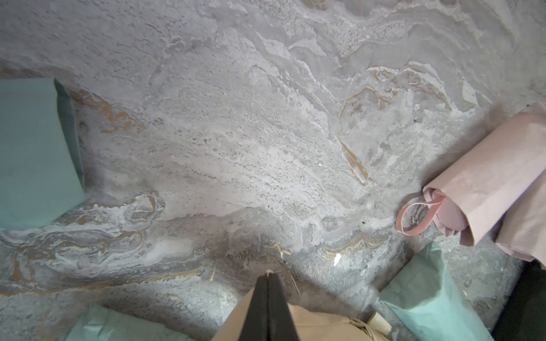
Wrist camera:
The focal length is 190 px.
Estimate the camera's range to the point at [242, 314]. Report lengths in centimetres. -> It's 11.7 centimetres away.
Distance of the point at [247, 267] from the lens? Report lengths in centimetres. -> The depth is 17.1 centimetres.
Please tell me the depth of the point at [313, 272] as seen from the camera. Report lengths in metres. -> I'd say 0.190 metres.
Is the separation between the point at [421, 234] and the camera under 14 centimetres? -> no
